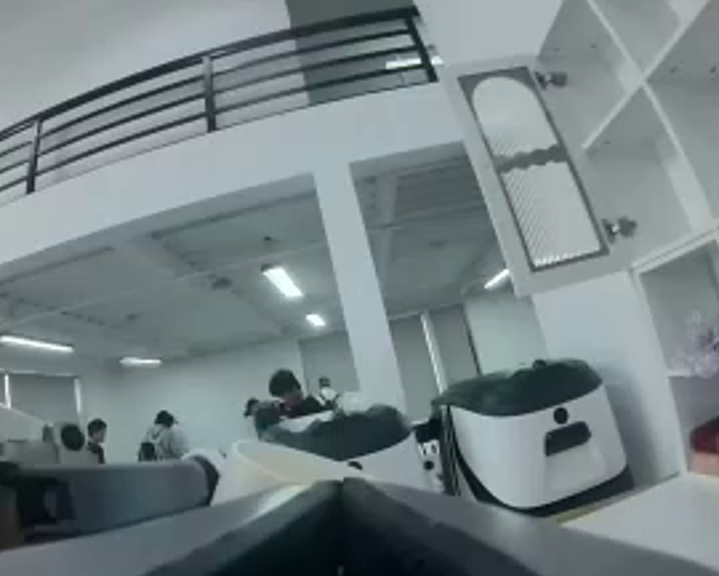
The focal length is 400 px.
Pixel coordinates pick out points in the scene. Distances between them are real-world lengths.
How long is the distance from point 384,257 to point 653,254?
332.9 centimetres

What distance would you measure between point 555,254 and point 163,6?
3.963 meters

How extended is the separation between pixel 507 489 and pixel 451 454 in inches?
13.22

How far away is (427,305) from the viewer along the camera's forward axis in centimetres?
485.4

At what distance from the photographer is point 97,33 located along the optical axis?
117.16 inches

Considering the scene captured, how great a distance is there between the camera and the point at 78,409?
4589 mm

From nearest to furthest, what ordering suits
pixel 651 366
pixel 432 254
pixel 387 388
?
pixel 651 366, pixel 387 388, pixel 432 254

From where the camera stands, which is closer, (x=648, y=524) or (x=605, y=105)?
(x=648, y=524)

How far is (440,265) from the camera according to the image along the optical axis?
4.299m

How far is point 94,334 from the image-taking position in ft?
14.423

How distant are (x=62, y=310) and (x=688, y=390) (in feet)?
16.724

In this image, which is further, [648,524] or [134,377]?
[134,377]

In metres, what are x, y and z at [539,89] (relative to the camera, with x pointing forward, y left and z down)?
(0.968, -0.484, -0.530)

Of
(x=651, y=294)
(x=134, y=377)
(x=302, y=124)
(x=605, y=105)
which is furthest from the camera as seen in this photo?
(x=134, y=377)

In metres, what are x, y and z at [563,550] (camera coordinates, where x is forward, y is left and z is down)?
(0.065, -0.039, 0.050)

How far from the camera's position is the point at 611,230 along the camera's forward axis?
0.870 metres

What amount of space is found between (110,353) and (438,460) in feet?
14.679

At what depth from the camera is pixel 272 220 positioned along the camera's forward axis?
10.963 feet

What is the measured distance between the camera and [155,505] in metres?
0.161

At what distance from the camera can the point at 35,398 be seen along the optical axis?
461.2 cm

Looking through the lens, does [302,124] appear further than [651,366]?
Yes

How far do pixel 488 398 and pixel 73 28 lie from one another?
15.200ft

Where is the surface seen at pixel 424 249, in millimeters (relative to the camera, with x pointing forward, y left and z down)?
(4108, -674, -399)
